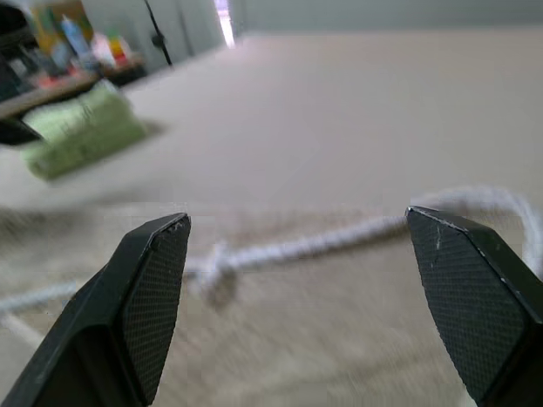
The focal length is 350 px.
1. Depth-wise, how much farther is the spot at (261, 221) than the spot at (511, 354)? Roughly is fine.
20cm.
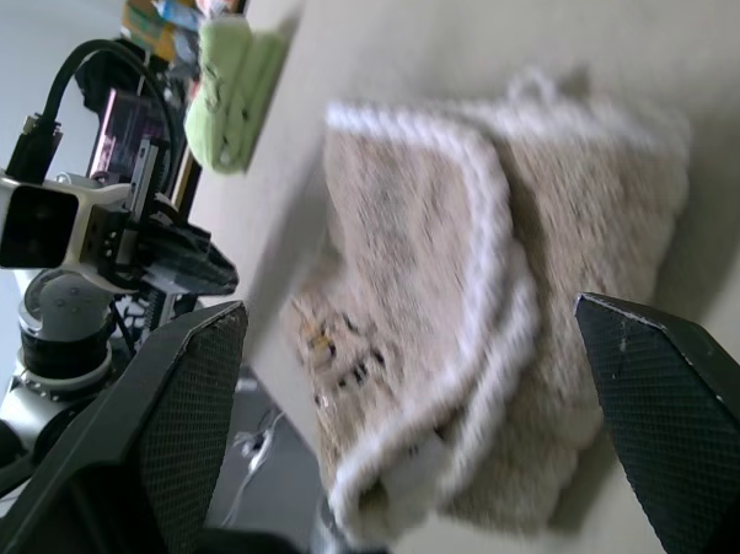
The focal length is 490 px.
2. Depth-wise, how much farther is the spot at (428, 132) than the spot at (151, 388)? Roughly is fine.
9cm.
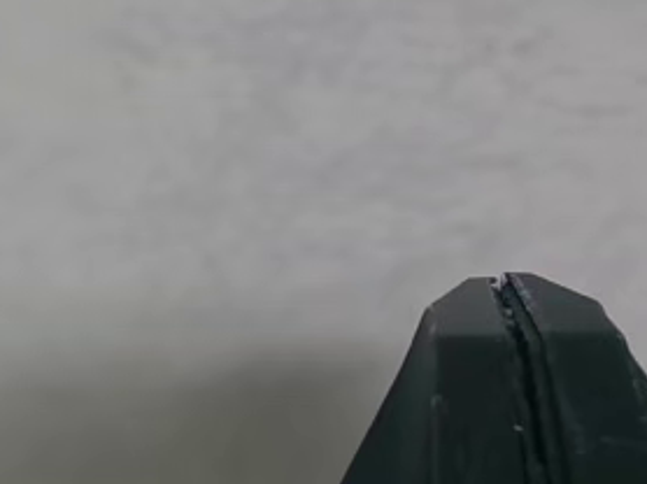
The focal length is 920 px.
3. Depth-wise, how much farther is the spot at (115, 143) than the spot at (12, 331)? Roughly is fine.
3cm.
